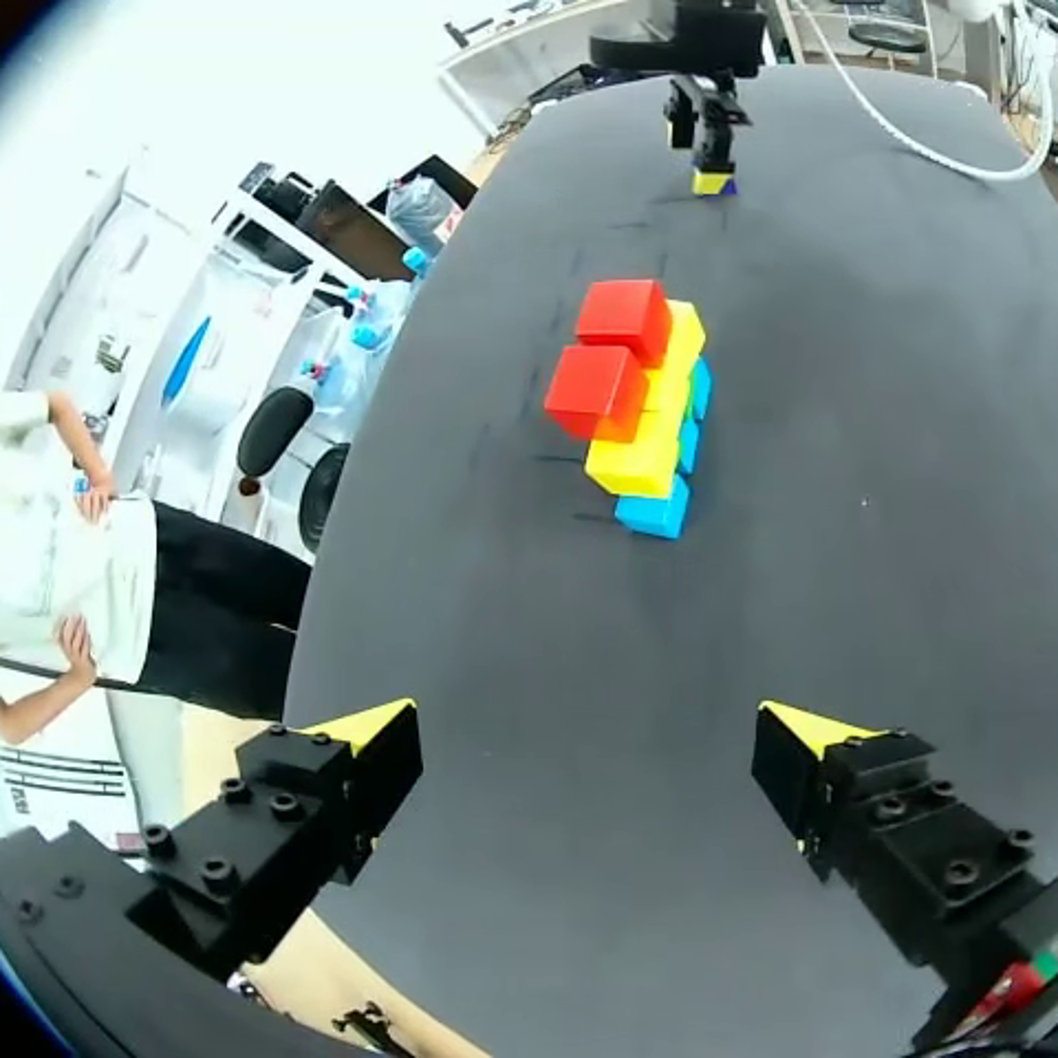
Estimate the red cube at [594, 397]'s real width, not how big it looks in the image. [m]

It's about 0.039 m across.

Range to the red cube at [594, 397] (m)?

That's 0.171 m.

